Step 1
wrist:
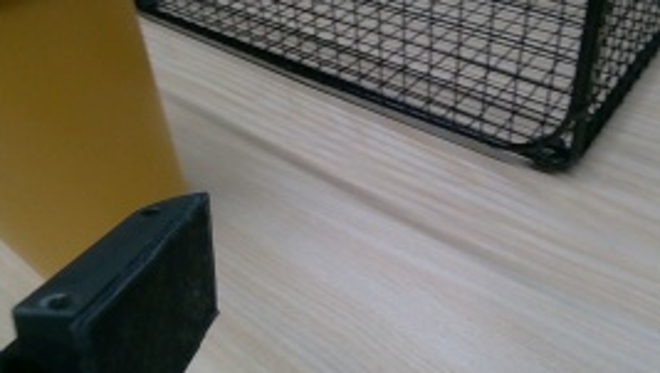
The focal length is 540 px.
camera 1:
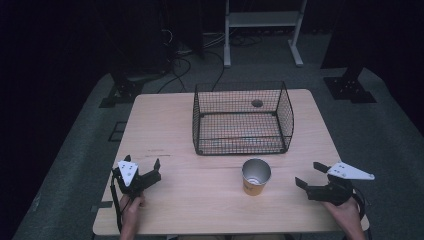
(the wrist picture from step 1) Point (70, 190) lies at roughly 166 millimetres from the camera.
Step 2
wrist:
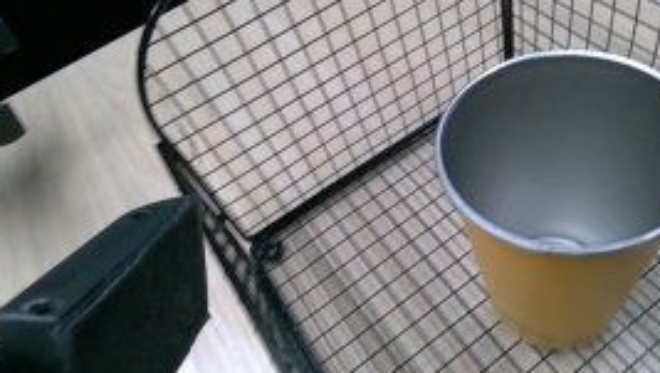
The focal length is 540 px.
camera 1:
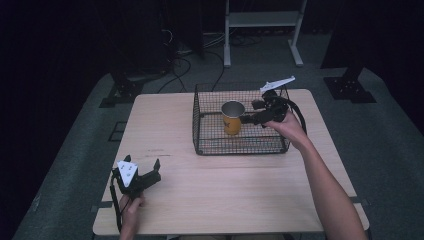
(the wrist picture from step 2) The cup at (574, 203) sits 247 millimetres from the camera.
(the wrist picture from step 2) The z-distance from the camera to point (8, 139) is 329 millimetres.
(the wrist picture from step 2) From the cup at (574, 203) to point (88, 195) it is 323 millimetres.
